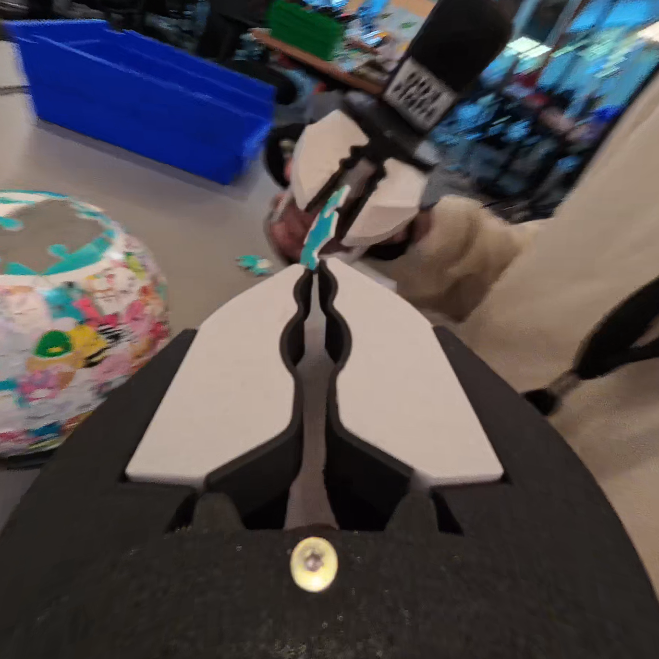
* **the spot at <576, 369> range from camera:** 21.2cm
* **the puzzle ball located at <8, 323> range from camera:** 14.2cm
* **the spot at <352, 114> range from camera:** 21.9cm
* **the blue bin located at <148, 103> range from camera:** 44.4cm
